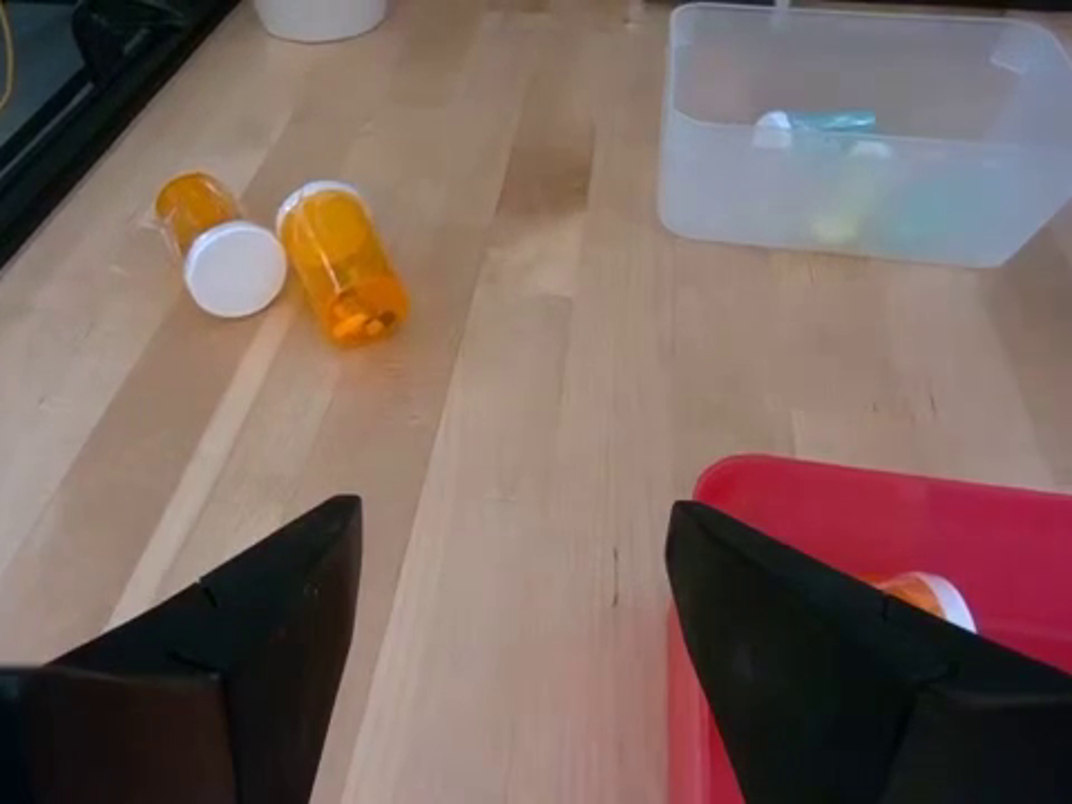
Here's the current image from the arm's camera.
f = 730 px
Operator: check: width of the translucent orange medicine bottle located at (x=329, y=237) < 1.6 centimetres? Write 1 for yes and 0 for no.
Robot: 0
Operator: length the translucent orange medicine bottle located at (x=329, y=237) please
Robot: 7.7 centimetres
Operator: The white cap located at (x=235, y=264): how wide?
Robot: 4.5 centimetres
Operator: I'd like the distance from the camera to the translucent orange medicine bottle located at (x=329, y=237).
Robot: 31.8 centimetres
